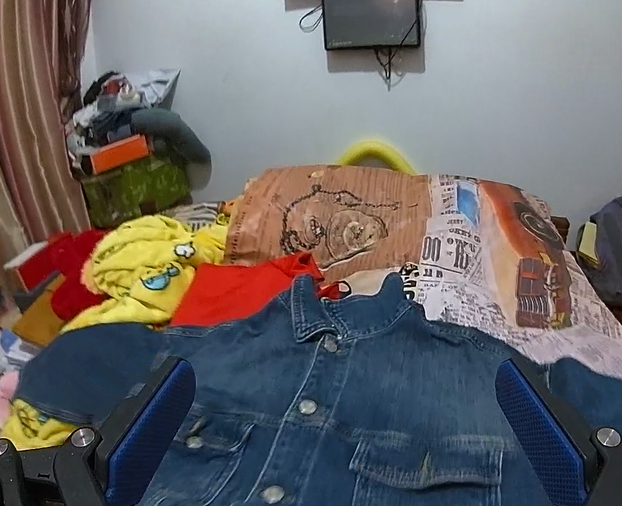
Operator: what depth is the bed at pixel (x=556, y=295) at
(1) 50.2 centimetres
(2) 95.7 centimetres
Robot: 1
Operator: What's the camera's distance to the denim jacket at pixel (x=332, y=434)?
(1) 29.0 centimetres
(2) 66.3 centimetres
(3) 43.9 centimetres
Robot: 1
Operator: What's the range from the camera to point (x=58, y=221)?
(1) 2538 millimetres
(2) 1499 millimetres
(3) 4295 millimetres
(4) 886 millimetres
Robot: 2
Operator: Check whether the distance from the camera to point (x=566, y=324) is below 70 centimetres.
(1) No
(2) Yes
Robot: 2
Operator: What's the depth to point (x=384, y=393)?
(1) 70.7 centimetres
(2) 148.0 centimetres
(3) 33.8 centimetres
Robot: 3
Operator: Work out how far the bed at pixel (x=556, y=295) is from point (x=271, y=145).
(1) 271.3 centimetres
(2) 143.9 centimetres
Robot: 2
